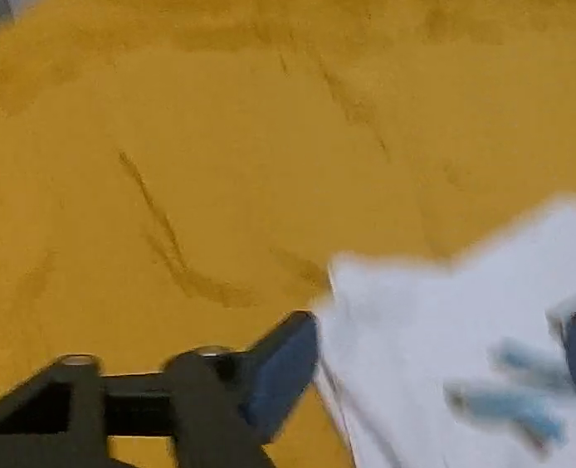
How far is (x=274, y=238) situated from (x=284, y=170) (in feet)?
0.41

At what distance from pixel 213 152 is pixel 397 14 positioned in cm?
63.1

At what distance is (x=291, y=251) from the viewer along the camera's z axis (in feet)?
1.70

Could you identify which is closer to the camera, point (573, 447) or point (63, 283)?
point (573, 447)

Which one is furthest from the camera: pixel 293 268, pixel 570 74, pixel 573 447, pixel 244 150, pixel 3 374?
pixel 570 74

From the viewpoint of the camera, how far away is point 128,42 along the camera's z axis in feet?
3.84

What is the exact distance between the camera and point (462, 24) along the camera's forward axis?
1073 mm

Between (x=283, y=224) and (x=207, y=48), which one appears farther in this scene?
(x=207, y=48)

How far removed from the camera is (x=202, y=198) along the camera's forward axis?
60.1cm

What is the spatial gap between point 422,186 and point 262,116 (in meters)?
0.27

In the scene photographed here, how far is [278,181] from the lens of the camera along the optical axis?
62.1 cm

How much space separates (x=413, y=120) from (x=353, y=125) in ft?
0.24

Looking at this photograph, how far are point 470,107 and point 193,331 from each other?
0.47 meters

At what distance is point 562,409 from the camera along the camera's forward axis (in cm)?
27.9

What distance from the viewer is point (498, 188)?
0.56m

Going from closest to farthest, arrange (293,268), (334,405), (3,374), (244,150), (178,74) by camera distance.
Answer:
(334,405)
(3,374)
(293,268)
(244,150)
(178,74)

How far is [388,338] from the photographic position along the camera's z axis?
36.7cm

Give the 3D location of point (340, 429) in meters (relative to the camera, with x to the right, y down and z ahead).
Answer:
(0.025, 0.105, 0.322)

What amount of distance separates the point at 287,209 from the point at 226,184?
0.08 meters

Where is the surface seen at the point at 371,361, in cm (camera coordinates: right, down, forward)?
(4.6, 7.3, 34.6)

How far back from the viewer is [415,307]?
1.307ft

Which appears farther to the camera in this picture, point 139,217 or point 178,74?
point 178,74

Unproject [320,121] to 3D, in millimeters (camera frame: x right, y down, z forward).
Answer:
(38, -135, 740)
